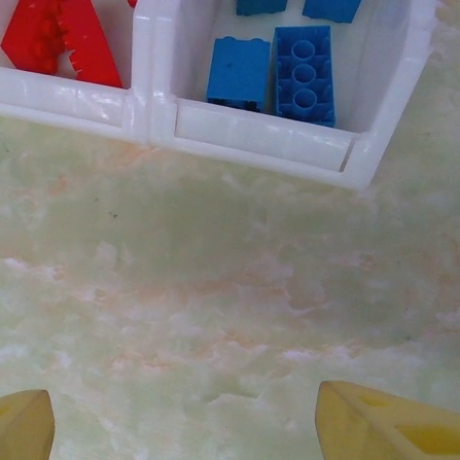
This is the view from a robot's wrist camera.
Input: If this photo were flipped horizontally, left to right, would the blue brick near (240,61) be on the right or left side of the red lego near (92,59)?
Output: left
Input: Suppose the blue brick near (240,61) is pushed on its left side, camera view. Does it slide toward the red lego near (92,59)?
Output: no
